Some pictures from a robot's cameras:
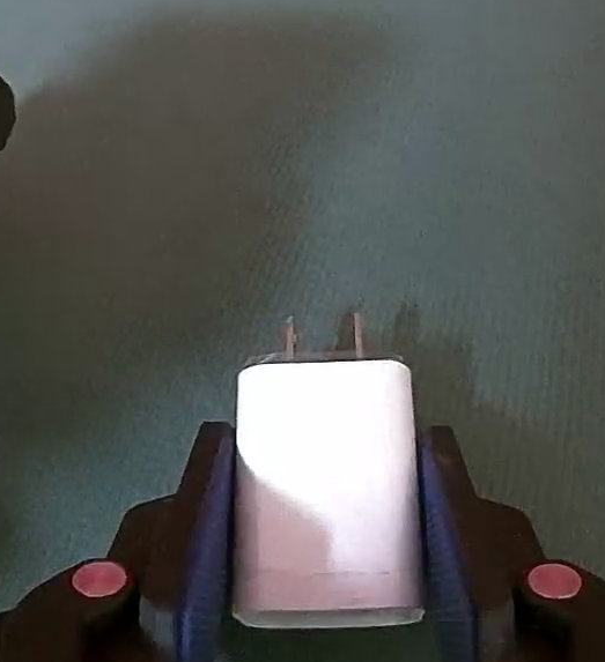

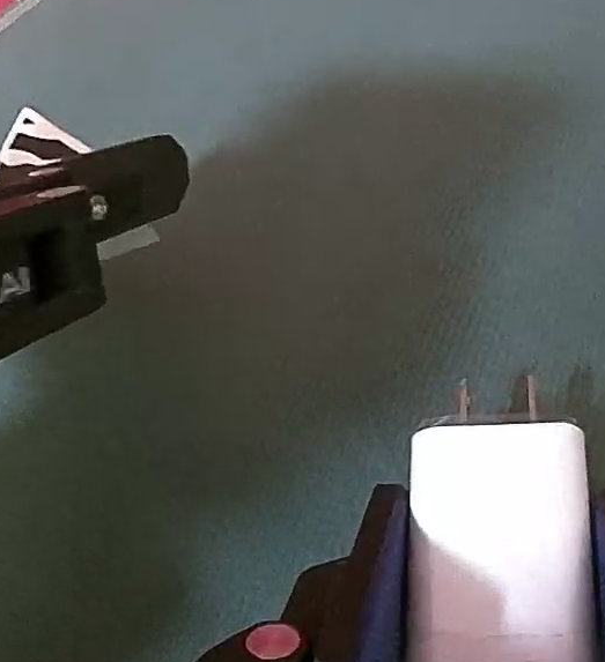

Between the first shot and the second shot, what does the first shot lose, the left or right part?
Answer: left
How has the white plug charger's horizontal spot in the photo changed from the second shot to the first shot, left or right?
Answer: left
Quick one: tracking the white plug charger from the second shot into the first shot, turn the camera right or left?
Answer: left
